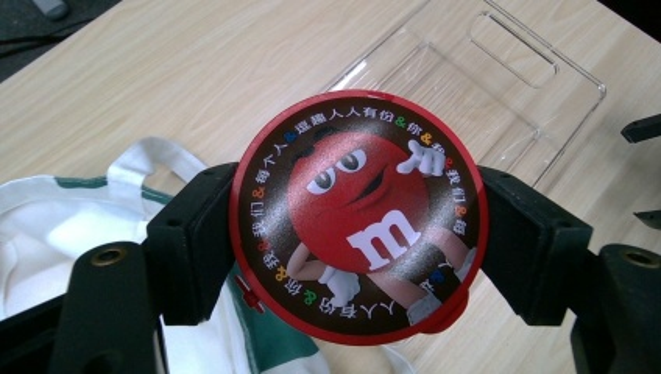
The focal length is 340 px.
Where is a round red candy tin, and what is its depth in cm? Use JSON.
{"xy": [359, 223], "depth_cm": 8.3}
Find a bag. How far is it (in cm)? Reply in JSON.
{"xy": [64, 214], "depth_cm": 24.8}
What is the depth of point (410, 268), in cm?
8.2
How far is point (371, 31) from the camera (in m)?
0.358
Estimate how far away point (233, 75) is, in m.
0.338
